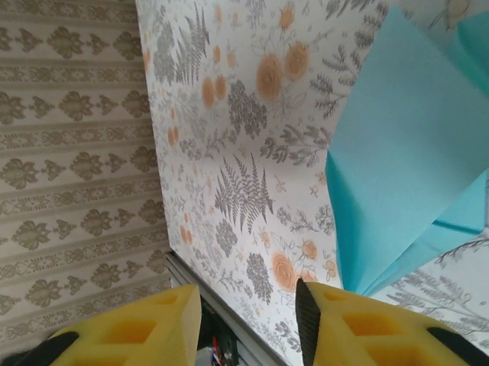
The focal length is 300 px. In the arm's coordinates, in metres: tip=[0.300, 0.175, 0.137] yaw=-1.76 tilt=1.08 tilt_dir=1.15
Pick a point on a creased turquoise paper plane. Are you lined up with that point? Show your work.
Creased turquoise paper plane: pixel (437, 206)
Spot straight below the gripper: (460, 221)
Gap right in the picture ≈ 0.001 m
Gap up in the picture ≈ 0.014 m
Picture right, in the arm's axes = (cos(yaw), sin(yaw)) = (cos(-1.76), sin(-1.76)) = (-0.188, -0.982)
Picture up, in the arm's axes = (-sin(yaw), cos(yaw)) = (0.982, -0.188)
Move = gap right × picture right + gap up × picture up = 0.001 × (-0.188, -0.982) + 0.014 × (0.982, -0.188) = (0.014, -0.004) m
New position = tip + move = (0.300, 0.175) + (0.014, -0.004) = (0.314, 0.171) m
Length of the move = √(0.014² + (-0.004)²) = 0.015 m
Lined up (within 0.02 m)? 0.015 < 0.02, so yes
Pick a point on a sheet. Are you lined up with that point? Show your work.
Sheet: pixel (252, 78)
Spot straight below the gripper: (460, 221)
Gap right in the picture ≈ -0.205 m
Gap up in the picture ≈ 0.090 m
Picture right, in the arm's axes = (cos(yaw), sin(yaw)) = (cos(-1.76), sin(-1.76)) = (-0.188, -0.982)
Picture up, in the arm's axes = (-sin(yaw), cos(yaw)) = (0.982, -0.188)
Move = gap right × picture right + gap up × picture up = -0.205 × (-0.188, -0.982) + 0.090 × (0.982, -0.188) = (0.127, 0.184) m
New position = tip + move = (0.300, 0.175) + (0.127, 0.184) = (0.427, 0.359) m
Length of the move = √(0.127² + 0.184²) = 0.224 m
Lined up (within 0.02 m)? 0.224 ≥ 0.02, so no
